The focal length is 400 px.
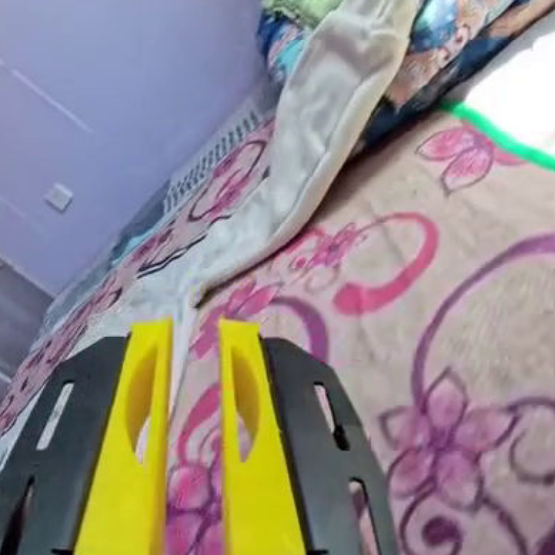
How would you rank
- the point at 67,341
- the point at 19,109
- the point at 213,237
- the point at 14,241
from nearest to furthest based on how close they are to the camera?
the point at 213,237 → the point at 67,341 → the point at 19,109 → the point at 14,241

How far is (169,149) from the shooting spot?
1.49 metres

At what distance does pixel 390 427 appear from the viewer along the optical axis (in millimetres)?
199

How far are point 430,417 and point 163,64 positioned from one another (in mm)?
1497

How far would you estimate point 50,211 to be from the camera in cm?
155.6

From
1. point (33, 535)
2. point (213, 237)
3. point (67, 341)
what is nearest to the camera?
point (33, 535)

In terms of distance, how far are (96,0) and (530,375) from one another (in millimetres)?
1628

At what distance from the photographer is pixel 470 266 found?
241 mm

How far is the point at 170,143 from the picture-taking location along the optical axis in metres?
1.48

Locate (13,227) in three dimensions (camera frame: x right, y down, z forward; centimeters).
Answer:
(-118.6, -26.2, 156.9)

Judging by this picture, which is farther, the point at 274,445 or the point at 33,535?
the point at 274,445

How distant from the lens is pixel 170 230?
0.94m

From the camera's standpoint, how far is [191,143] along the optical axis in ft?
4.87

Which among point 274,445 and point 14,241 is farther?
point 14,241

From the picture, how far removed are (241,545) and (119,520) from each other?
0.02m

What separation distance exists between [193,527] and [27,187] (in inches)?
67.05

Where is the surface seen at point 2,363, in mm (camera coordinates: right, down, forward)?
(-1642, 486, 1987)

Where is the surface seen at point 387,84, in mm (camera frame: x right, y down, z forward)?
(114, -189, 377)

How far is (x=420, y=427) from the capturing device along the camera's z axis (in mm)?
187

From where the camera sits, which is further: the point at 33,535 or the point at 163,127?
the point at 163,127

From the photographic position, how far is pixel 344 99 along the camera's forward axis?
1.331 ft

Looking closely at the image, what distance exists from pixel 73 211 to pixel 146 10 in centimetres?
87.2

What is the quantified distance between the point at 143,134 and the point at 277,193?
1.21 metres
